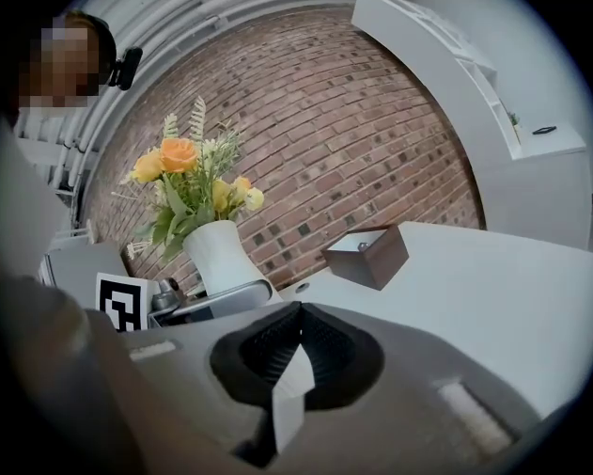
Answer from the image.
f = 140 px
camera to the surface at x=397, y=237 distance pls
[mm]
It's about 290 millimetres away.

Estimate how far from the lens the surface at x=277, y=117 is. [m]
I'd say 0.50 metres.

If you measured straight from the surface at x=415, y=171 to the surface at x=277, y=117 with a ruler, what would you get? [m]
Estimated: 0.66 metres.

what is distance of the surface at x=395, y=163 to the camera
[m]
Close to 0.50 metres.

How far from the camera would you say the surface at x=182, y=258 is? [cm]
The camera is 62 centimetres from the surface at x=182, y=258.

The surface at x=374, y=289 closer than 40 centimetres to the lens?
yep

